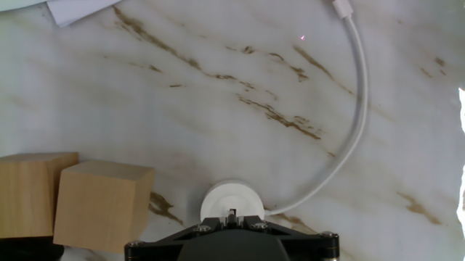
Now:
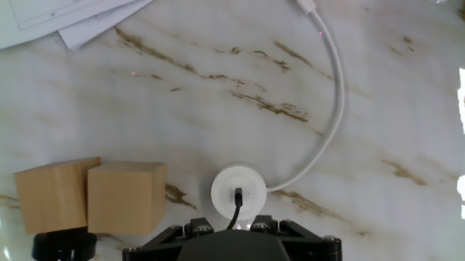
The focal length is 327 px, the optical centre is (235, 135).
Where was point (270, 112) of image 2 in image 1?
[280, 123]
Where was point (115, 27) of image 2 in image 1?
[113, 7]
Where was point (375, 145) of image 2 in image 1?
[392, 174]
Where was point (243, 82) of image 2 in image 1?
[253, 86]
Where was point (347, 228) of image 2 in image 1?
out of view
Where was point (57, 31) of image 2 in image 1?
[46, 2]
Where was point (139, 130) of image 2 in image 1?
[127, 127]
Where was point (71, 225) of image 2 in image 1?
[35, 232]
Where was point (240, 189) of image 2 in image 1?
[234, 210]
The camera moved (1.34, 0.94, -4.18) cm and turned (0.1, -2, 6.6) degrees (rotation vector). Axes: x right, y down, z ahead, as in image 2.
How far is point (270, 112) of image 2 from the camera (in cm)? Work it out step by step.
Same point in image 1: (280, 123)
Lens distortion: small
Without the rotation = (280, 123) rotated by (-0.1, 2, -6.6) degrees = (290, 118)
Disparity in x = 290 - 270 = 20 px
Pixels from centre = 290 - 235 = 55 px
Depth = (focal length * move right - pixels from centre * move ahead) / disparity = (327 * 1.34 - 55 * (-4.18)) / 20 = (438.18 - (-229.9)) / 20 = 668.08 / 20 = 33.4 cm
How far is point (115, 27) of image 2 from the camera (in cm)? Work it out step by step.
Same point in image 1: (113, 7)
Lens distortion: small
Without the rotation = (113, 7) rotated by (-0.1, 2, -6.6) degrees = (112, 23)
Disparity in y = 23 - 27 = -4 px, too small to triangulate
Depth ≈ 33.5 cm
